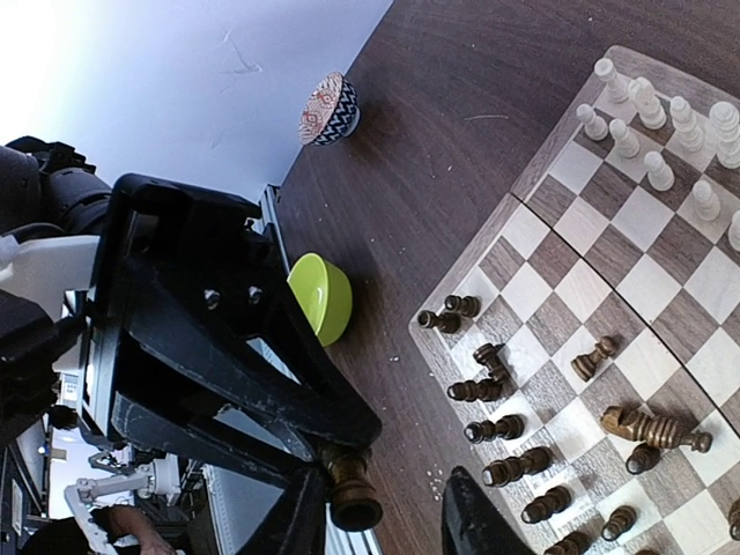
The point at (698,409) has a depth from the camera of 14.5cm.
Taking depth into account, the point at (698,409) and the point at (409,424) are 24.7cm apart.
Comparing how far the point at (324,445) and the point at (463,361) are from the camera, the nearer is the point at (324,445).
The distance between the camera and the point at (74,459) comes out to 226.0cm.
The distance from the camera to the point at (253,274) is 14.0cm.
